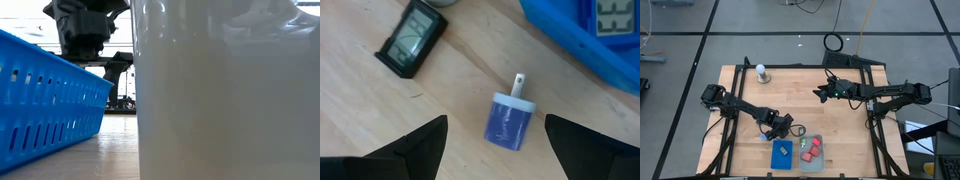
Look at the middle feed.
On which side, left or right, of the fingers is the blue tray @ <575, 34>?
right
